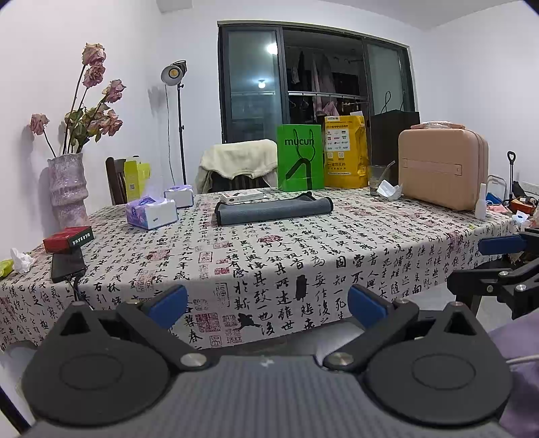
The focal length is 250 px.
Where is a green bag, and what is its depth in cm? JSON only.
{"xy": [300, 149], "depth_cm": 95.9}
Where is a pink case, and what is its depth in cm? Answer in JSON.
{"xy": [442, 164], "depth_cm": 58.0}
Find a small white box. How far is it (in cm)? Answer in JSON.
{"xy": [180, 193], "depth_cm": 80.2}
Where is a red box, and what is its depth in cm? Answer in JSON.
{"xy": [75, 236], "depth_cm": 46.6}
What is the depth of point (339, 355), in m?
0.06
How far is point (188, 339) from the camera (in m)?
0.36
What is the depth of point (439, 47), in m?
2.19
